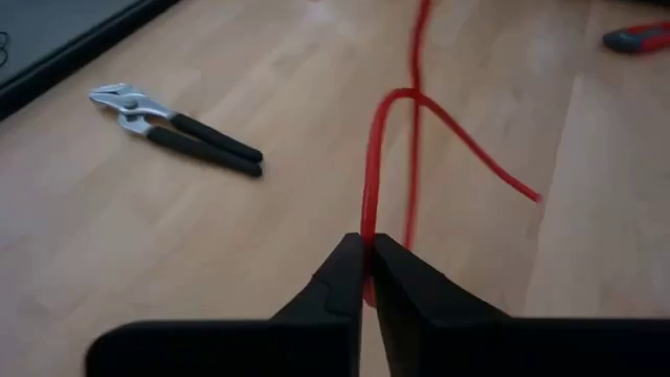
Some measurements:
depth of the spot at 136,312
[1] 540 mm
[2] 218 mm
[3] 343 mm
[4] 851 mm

[2] 218 mm

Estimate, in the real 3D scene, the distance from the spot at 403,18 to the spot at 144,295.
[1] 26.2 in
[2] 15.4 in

[2] 15.4 in

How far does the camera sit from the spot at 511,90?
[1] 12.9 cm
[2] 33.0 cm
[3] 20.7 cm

[2] 33.0 cm

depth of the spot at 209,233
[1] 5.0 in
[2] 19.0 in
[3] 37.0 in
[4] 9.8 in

[4] 9.8 in

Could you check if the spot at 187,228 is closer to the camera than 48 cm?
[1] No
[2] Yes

[2] Yes

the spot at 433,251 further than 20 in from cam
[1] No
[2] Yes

[1] No

